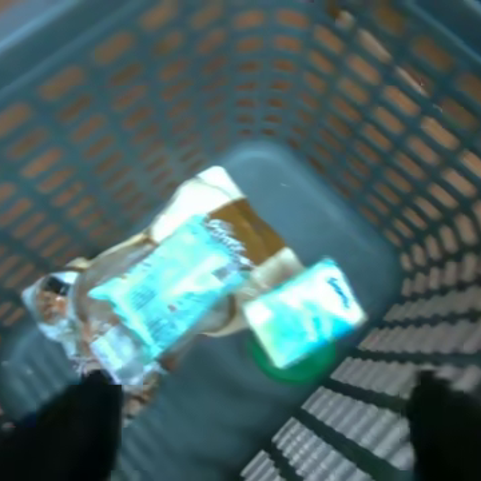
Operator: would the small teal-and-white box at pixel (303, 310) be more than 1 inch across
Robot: yes
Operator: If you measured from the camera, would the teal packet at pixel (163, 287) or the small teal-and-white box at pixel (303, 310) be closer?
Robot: the small teal-and-white box
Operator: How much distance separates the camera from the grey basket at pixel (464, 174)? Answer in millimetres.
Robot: 301 millimetres
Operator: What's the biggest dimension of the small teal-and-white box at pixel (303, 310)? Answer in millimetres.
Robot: 78 millimetres
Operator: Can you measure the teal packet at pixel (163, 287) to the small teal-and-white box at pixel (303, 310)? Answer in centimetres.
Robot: 12 centimetres
